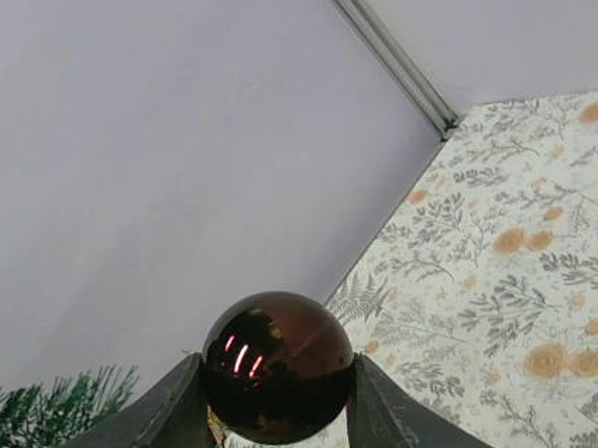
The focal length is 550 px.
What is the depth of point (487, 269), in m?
0.647
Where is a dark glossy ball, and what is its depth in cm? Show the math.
Position in the image: (277, 374)
Edge pixels: (202, 368), (353, 368)
Size in the image = 353 − 202 = 151 px
True size ≈ 3.5 cm
Distance = focal length × true size / size in the image = 550 × 3.5 / 151 = 12.7 cm
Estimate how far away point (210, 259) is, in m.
0.847
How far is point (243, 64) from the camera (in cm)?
79.9
